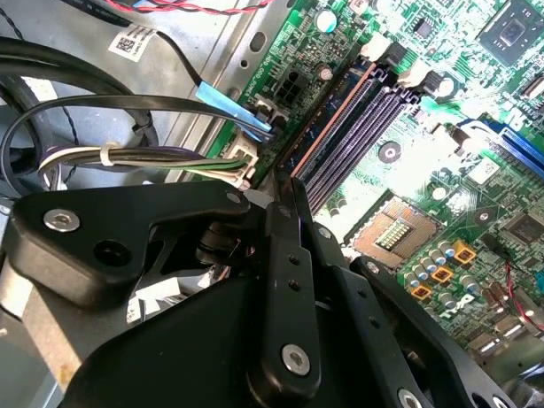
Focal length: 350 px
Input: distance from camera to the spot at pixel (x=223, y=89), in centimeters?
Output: ~17.4 cm
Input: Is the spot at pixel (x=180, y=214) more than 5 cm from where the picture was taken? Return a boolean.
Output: True
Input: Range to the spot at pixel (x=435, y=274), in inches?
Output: ~8.7 in
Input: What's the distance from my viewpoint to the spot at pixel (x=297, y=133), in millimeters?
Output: ~171 mm
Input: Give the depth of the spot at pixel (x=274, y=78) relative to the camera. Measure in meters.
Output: ~0.162 m
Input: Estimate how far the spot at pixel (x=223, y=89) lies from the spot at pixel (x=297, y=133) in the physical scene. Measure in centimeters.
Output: ~4.3 cm
